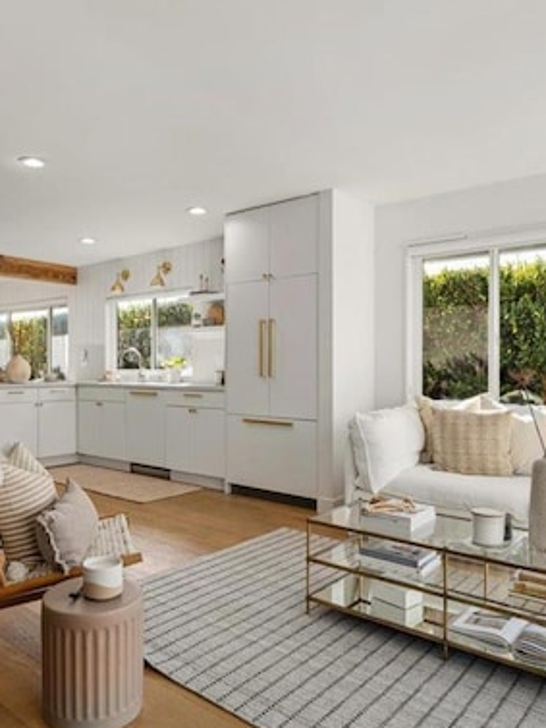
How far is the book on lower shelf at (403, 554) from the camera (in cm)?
240.0
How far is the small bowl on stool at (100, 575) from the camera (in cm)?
181.0
